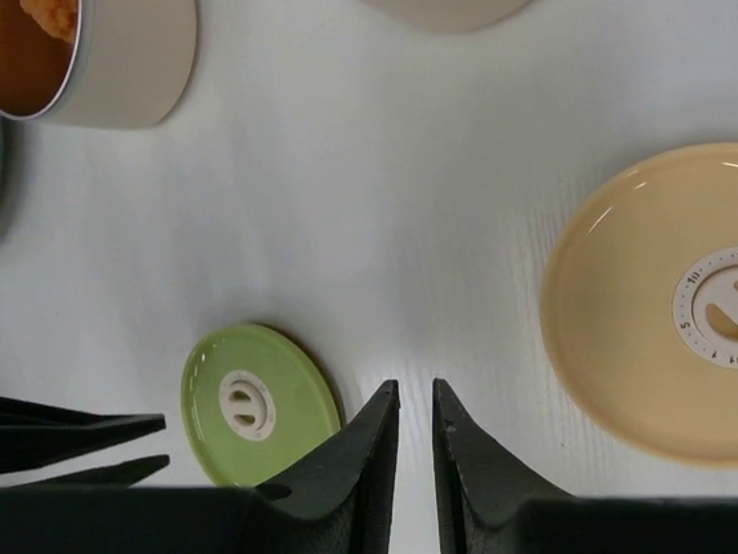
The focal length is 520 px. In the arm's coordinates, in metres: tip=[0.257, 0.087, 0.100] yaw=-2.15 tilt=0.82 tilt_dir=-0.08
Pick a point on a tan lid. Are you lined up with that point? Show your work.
Tan lid: at (696, 305)
Where the gripper would land if lowered straight down: (509, 331)
Offset right in the picture ≈ 0.072 m
Offset up in the picture ≈ 0.018 m
Picture right, in the arm's axes = (cos(yaw), sin(yaw)) = (cos(-2.15), sin(-2.15)) = (-0.547, -0.837)
Picture up, in the arm's axes = (-sin(yaw), cos(yaw)) = (0.837, -0.547)
Move = offset right × picture right + offset up × picture up = 0.072 × (-0.547, -0.837) + 0.018 × (0.837, -0.547) = (-0.024, -0.070) m
Target = tip + move = (0.257, 0.087) + (-0.024, -0.070) = (0.233, 0.017) m
Length of the move = √((-0.024)² + (-0.070)²) = 0.074 m
Lined up (within 0.02 m)? 0.074 ≥ 0.02, so no
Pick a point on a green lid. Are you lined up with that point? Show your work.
Green lid: at (258, 408)
Where the gripper would land if lowered straight down: (509, 331)
Offset right in the picture ≈ -0.141 m
Offset up in the picture ≈ -0.057 m
Picture right, in the arm's axes = (cos(yaw), sin(yaw)) = (cos(-2.15), sin(-2.15)) = (-0.547, -0.837)
Picture up, in the arm's axes = (-sin(yaw), cos(yaw)) = (0.837, -0.547)
Move = offset right × picture right + offset up × picture up = -0.141 × (-0.547, -0.837) + (-0.057) × (0.837, -0.547) = (0.029, 0.149) m
Target = tip + move = (0.257, 0.087) + (0.029, 0.149) = (0.286, 0.236) m
Length of the move = √(0.029² + 0.149²) = 0.152 m
Lined up (within 0.02 m)? 0.152 ≥ 0.02, so no
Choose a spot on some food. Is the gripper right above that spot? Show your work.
Food: at (57, 19)
Where the gripper would land if lowered straight down: (509, 331)
Offset right in the picture ≈ -0.242 m
Offset up in the picture ≈ 0.151 m
Picture right, in the arm's axes = (cos(yaw), sin(yaw)) = (cos(-2.15), sin(-2.15)) = (-0.547, -0.837)
Picture up, in the arm's axes = (-sin(yaw), cos(yaw)) = (0.837, -0.547)
Move = offset right × picture right + offset up × picture up = -0.242 × (-0.547, -0.837) + 0.151 × (0.837, -0.547) = (0.259, 0.120) m
Target = tip + move = (0.257, 0.087) + (0.259, 0.120) = (0.516, 0.207) m
Length of the move = √(0.259² + 0.120²) = 0.285 m
Lined up (within 0.02 m)? 0.285 ≥ 0.02, so no
